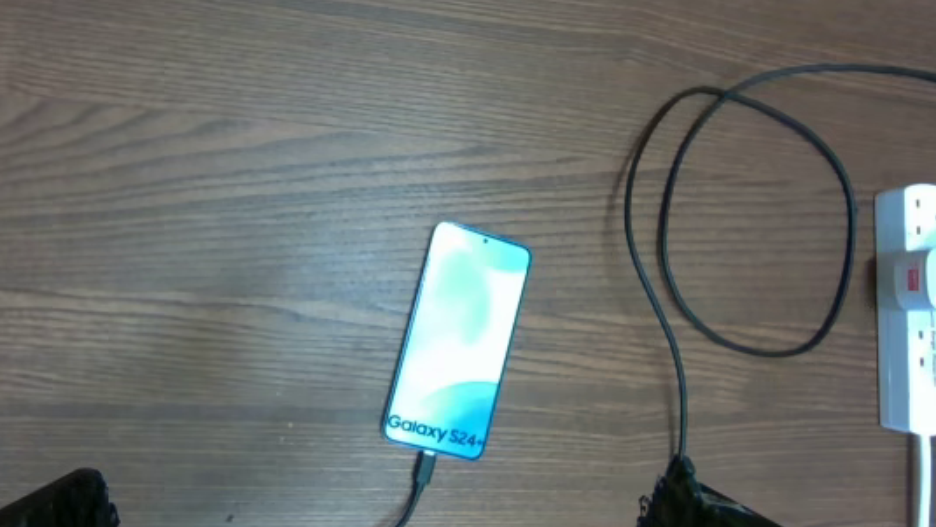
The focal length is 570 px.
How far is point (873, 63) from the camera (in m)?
0.494
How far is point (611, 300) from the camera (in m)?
0.436
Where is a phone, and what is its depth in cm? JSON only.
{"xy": [459, 340], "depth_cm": 40.2}
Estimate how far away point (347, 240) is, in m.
0.396
